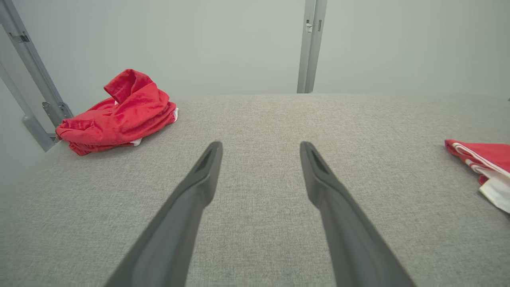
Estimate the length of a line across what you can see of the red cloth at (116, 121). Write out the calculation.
Physical size ~ 14.7 cm
Edges: (78, 154), (157, 88)
Size in pixels = sqrt((157 - 78)**2 + (154 - 88)**2) = 103 px
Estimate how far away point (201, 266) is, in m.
0.161
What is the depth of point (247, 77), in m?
0.704
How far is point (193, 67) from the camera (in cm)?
66.5
